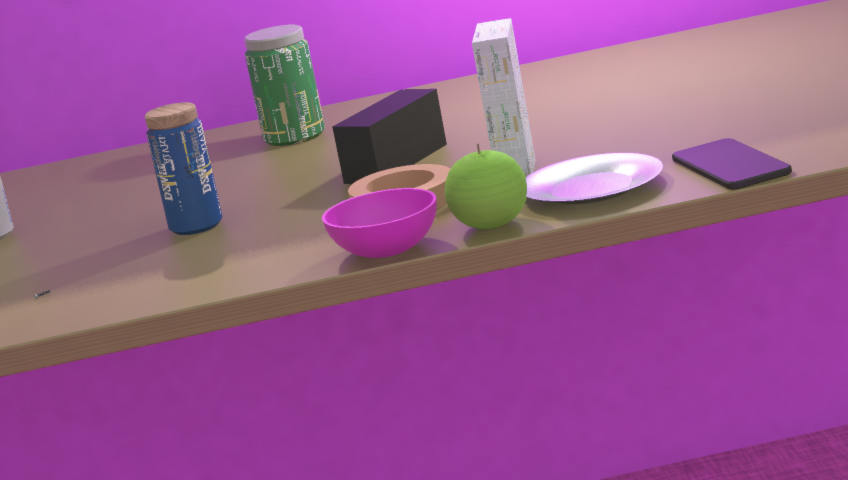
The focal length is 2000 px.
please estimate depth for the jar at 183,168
2.18 m.
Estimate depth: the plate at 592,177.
2.12 m.
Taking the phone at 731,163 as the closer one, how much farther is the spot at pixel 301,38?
0.41 m.
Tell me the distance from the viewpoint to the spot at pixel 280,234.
2.15 m.
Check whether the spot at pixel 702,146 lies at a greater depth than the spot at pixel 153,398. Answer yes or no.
No.
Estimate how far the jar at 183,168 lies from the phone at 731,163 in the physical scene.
0.59 m.
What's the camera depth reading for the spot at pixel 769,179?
2.02 m.
